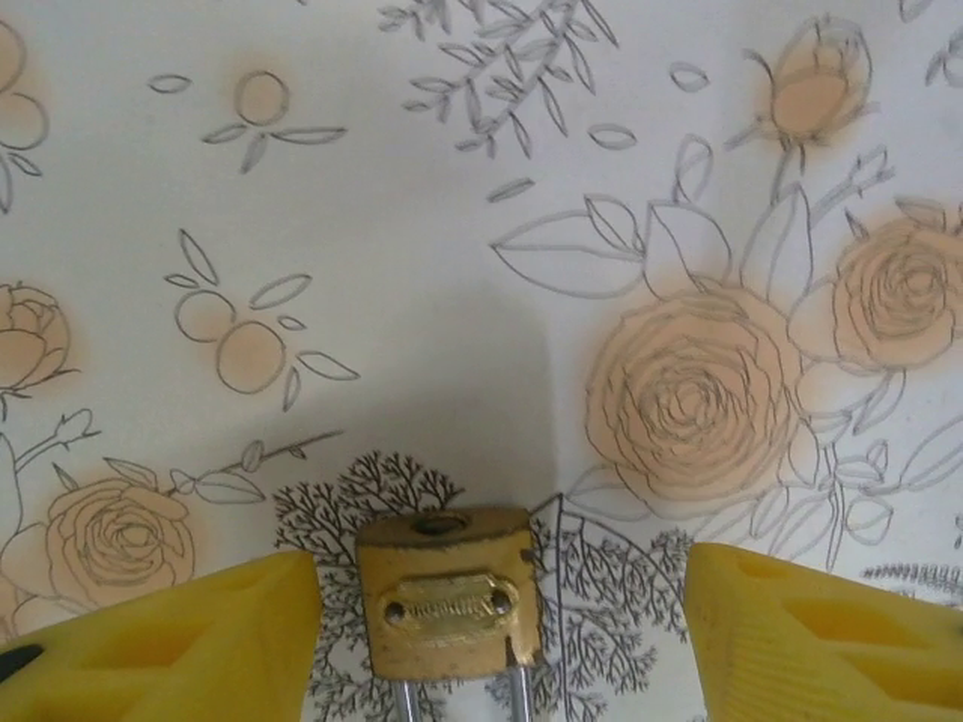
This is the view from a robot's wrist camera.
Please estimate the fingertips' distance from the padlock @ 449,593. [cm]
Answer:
I'd put it at 0.9 centimeters.
